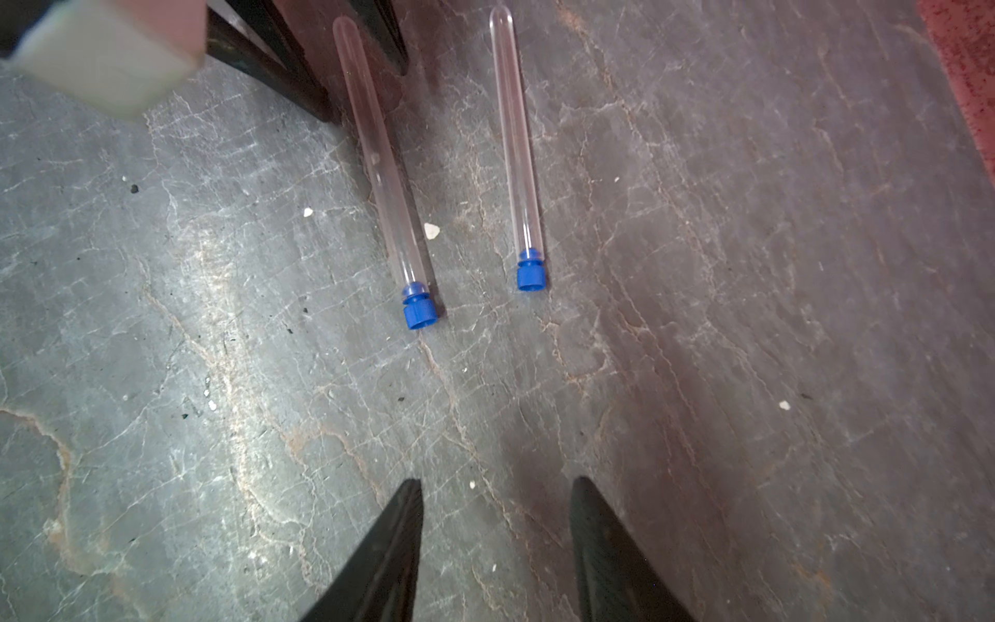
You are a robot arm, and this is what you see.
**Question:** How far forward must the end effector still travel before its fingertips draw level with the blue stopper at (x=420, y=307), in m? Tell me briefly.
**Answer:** Estimated 0.094 m.

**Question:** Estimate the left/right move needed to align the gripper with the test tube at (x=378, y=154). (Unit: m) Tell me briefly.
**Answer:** Probably 0.065 m to the left.

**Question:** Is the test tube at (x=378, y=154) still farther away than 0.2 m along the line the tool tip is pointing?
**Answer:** no

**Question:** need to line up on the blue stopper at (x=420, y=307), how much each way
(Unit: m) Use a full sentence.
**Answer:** Move the gripper 0.038 m to the left and 0.008 m up.

